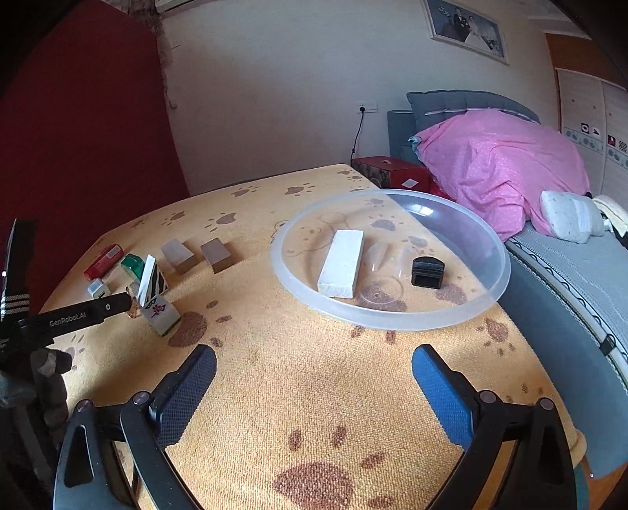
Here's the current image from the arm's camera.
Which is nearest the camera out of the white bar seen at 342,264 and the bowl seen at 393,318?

The bowl sits closer.

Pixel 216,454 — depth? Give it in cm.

Pixel 216,454 sits about 11.0 cm away.

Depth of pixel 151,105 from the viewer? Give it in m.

The camera is 0.951 m from pixel 151,105.

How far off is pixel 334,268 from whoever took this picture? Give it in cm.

Around 21.6 cm.

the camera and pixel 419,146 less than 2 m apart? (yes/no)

Yes

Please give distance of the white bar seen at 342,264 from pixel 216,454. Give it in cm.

Roughly 18.4 cm in a straight line.

